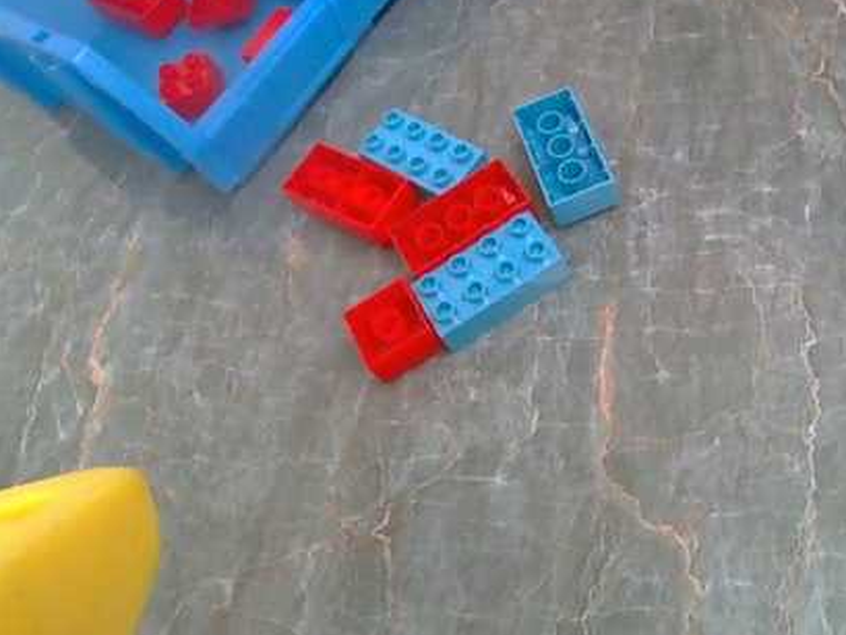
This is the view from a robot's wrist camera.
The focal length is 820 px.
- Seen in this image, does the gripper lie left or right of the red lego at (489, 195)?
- Right
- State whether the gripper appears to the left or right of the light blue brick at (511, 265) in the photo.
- Right
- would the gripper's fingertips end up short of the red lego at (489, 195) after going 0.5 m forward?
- No
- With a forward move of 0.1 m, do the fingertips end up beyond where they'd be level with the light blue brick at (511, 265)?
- No
